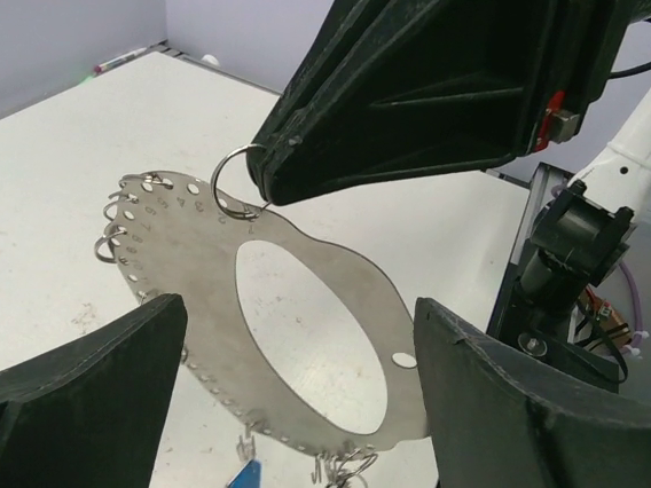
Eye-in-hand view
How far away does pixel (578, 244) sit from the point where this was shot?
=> 47.0 centimeters.
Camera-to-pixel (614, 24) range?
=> 13.5 centimeters.
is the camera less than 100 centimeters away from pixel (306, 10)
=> Yes.
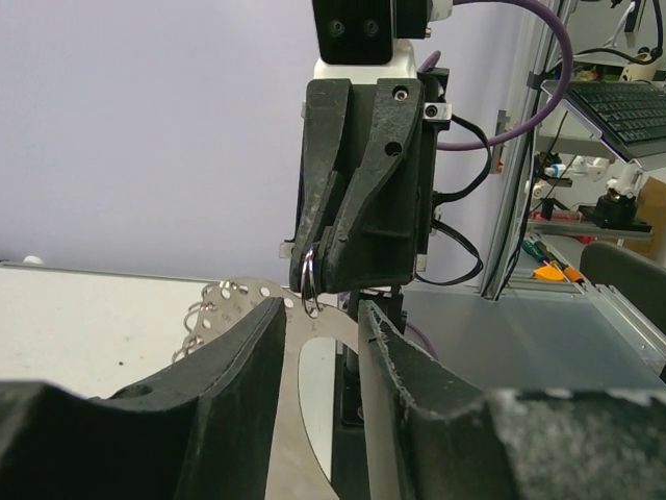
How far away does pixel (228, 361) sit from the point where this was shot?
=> 8.9 centimeters.
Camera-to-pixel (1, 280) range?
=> 81.2 centimeters.
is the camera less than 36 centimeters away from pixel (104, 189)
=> No.
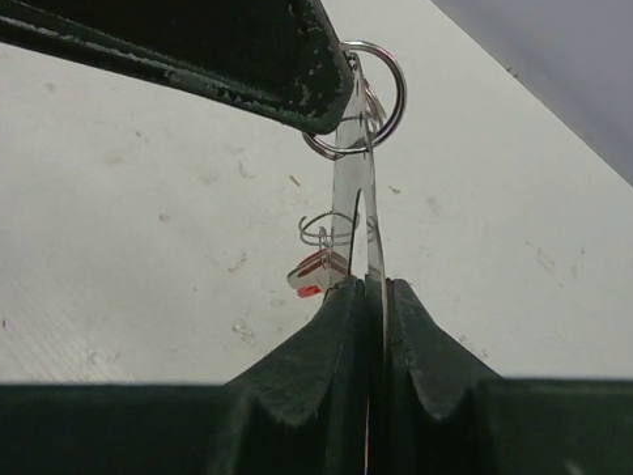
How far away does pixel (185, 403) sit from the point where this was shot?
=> 3.5 centimeters.
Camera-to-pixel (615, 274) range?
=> 54.1 centimeters.
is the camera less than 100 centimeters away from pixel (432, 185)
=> Yes.
